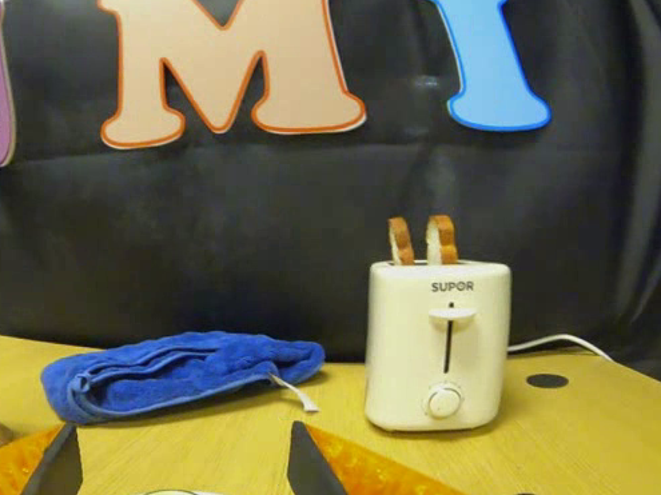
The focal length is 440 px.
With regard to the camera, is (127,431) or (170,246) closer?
(127,431)

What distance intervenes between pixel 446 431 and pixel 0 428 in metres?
0.428

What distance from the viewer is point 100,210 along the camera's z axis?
58.2 centimetres

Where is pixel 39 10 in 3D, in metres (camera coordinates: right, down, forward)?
(-0.475, -0.500, 0.529)

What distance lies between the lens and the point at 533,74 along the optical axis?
59.2 centimetres

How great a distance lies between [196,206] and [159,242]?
0.085 meters

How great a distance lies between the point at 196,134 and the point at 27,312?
0.455m

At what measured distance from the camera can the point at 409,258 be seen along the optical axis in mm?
469

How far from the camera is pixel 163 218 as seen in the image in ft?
1.953

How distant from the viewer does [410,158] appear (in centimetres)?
60.7

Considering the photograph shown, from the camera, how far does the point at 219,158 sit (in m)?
0.591

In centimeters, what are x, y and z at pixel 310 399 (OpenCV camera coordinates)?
(-1.5, 20.9, 49.8)

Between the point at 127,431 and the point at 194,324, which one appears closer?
the point at 127,431

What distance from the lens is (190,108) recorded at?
58.0 centimetres

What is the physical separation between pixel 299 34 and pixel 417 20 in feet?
0.638

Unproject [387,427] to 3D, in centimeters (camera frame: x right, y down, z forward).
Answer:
(6.7, 19.6, 39.0)

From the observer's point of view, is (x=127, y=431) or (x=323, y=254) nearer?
(x=127, y=431)

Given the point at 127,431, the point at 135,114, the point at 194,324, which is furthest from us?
the point at 194,324

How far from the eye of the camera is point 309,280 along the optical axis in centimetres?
62.1

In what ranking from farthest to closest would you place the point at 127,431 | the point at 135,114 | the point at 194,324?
1. the point at 194,324
2. the point at 135,114
3. the point at 127,431

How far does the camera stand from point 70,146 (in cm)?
56.3

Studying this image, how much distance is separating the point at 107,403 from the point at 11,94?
1.989ft

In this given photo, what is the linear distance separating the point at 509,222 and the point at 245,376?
43.8 cm
